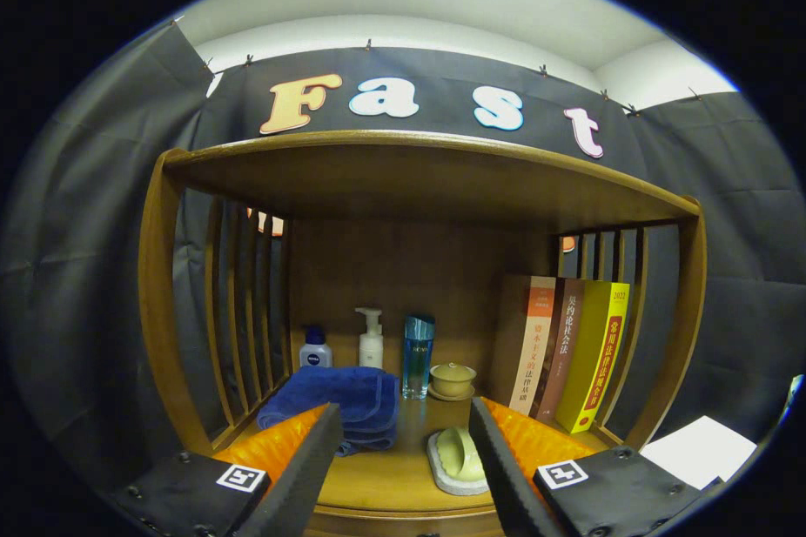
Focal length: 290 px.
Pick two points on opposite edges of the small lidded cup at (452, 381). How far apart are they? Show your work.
True span ≈ 7.8 cm
Edges: (430, 380), (474, 383)
Apparent span = √((474 − 430)² + (383 − 380)²) = 44 px
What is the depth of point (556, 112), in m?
0.751
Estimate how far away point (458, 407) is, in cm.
46.1
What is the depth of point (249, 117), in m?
0.719
